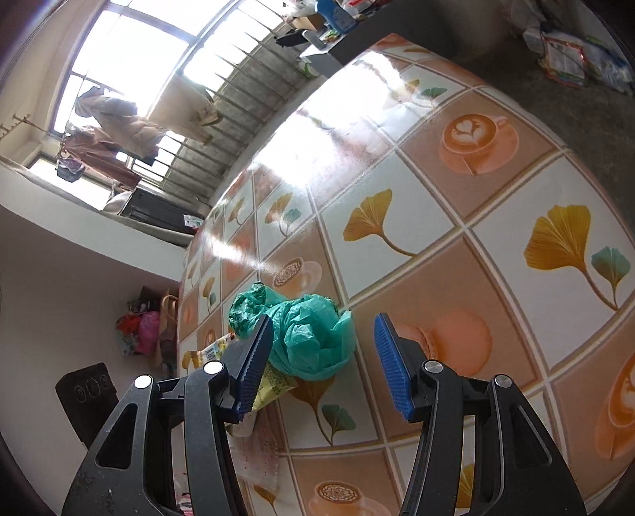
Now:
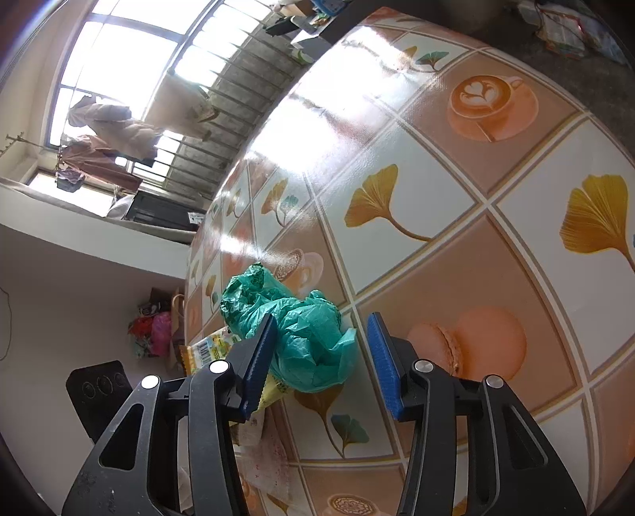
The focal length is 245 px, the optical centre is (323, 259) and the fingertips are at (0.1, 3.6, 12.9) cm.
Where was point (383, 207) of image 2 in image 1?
[377, 225]
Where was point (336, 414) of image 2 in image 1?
[326, 404]
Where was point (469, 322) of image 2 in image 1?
[444, 323]
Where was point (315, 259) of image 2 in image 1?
[314, 267]
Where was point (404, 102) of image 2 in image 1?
[402, 133]
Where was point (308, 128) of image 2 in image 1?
[314, 146]
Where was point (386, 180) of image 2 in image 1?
[381, 202]
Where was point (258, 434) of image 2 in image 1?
[250, 425]
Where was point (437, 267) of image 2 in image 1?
[419, 278]
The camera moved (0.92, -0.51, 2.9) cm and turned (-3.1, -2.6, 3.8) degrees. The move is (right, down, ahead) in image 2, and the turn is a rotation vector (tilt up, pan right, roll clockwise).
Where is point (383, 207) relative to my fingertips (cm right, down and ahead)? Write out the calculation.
Match in image 1: (377, 225)
Lens distortion: small
Without the rotation = (377, 225) rotated by (3.1, 2.6, -3.8) degrees = (386, 207)
Parallax in x = 386 - 383 = 3 px, too small to triangulate
Depth ≈ 17.3 cm
Right of the camera ≈ 4.4 cm
Down from the camera ≈ -3.9 cm
Offset = (right, down, depth) - fingertips = (4.4, -3.9, 17.3) - (0.1, 3.6, 12.9) = (4.3, -7.5, 4.4) cm
Between the fingers? no
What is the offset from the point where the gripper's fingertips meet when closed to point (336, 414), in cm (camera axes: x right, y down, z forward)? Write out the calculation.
Match in image 1: (326, 404)
Lens distortion: too large to triangulate
Depth ≈ 15.8 cm
Right of the camera ≈ 1.0 cm
Down from the camera ≈ 11.8 cm
Offset = (right, down, depth) - fingertips = (1.0, 11.8, 15.8) - (0.1, 3.6, 12.9) = (0.9, 8.2, 2.9) cm
Between the fingers? no
